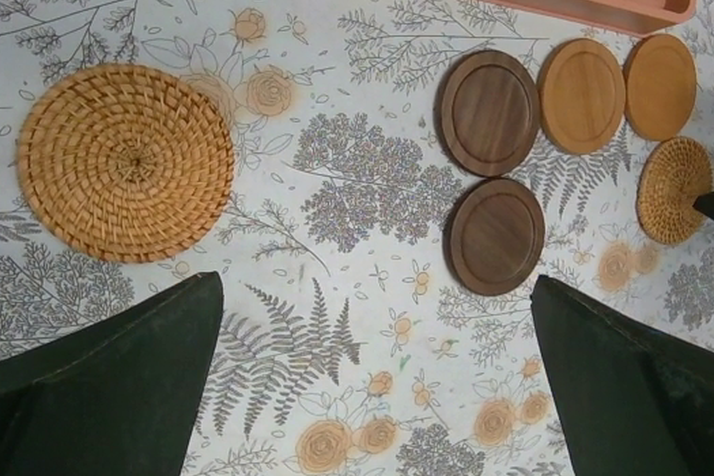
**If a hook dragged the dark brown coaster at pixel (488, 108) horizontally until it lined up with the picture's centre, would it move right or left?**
Left

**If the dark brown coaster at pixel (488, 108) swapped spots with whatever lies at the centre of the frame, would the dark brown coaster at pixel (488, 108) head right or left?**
Left

